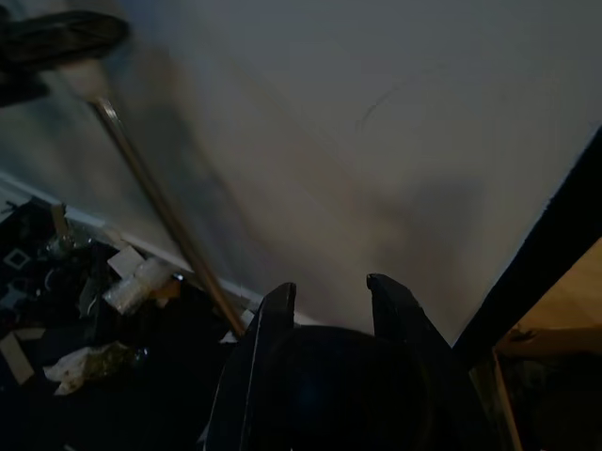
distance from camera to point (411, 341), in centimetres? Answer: 8.0 centimeters
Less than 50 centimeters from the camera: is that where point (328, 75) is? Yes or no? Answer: yes
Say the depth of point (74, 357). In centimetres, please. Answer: 75.7 centimeters
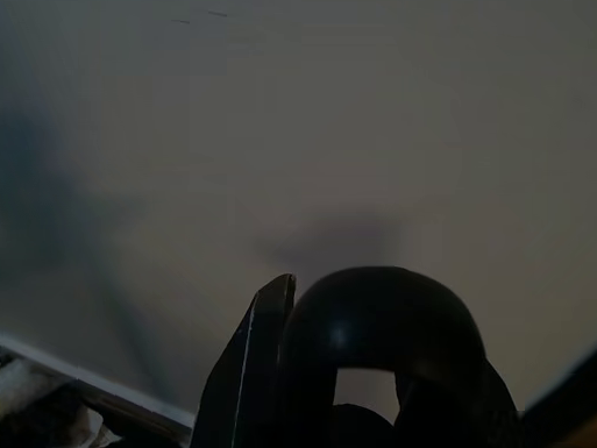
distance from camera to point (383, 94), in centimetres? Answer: 24.8 centimeters
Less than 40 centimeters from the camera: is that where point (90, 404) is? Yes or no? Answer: no
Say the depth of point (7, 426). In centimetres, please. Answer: 71.4 centimeters
